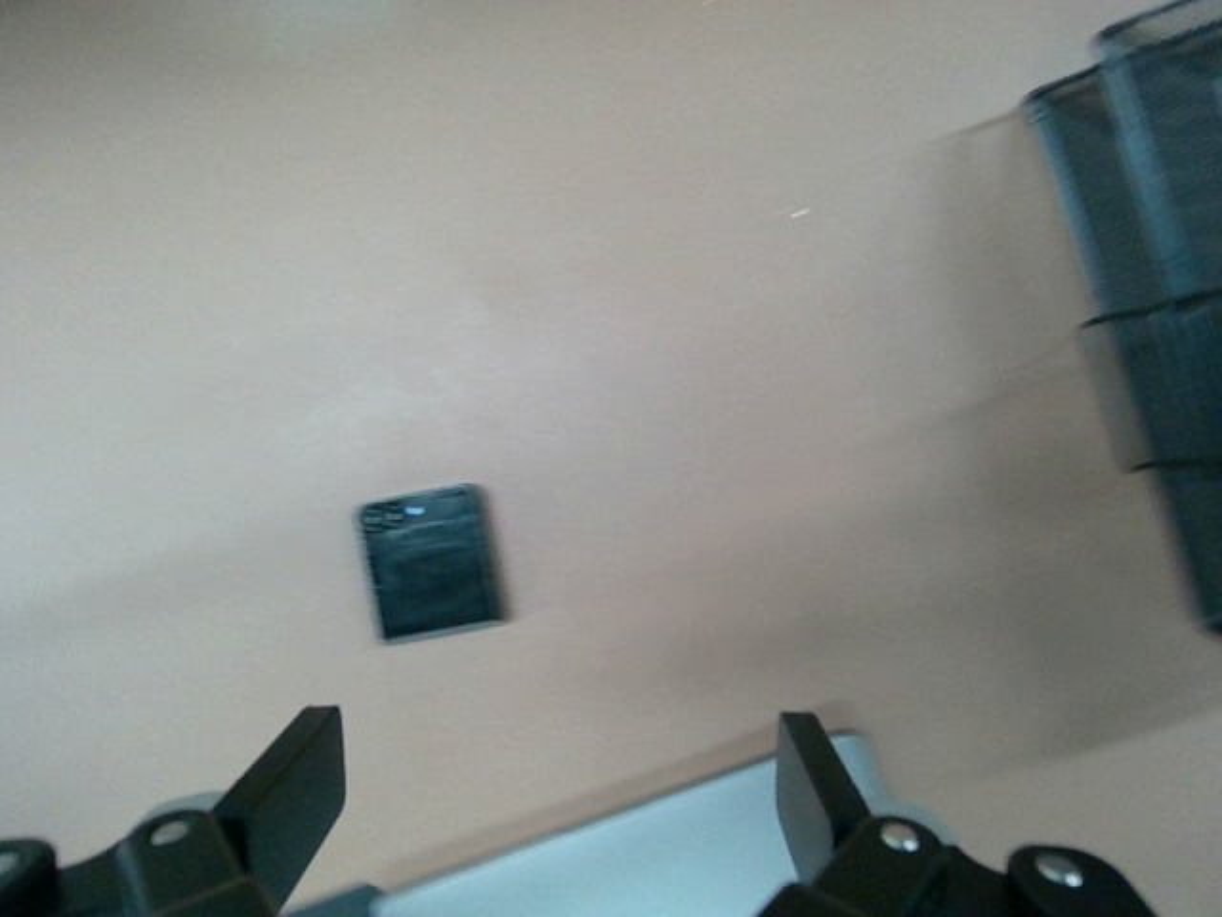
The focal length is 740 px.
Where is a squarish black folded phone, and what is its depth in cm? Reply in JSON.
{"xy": [432, 560], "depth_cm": 43.8}
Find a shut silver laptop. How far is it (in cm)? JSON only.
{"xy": [669, 841], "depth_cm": 43.3}
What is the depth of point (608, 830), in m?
0.435
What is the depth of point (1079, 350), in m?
0.424
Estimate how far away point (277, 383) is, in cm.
43.9
